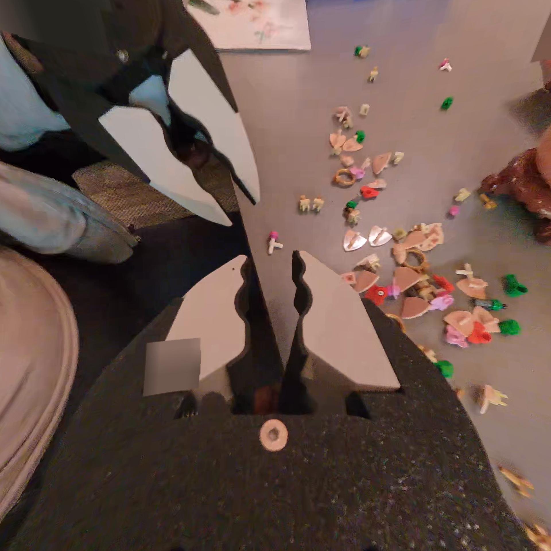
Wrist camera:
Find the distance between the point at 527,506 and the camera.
11.9 centimeters
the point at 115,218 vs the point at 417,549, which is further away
the point at 115,218
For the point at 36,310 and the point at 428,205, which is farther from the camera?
the point at 428,205
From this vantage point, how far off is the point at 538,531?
11.3 centimeters
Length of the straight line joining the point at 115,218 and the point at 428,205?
28.1 centimeters
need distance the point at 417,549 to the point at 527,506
15.6 centimeters
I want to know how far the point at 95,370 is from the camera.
18.3 centimeters
